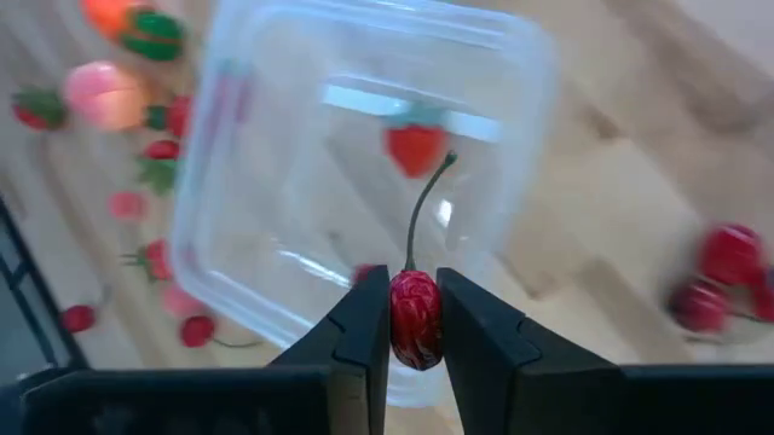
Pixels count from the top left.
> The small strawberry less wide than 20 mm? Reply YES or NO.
NO
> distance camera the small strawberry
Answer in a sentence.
That's 220 mm.
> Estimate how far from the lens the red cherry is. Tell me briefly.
Estimated at 90 mm.
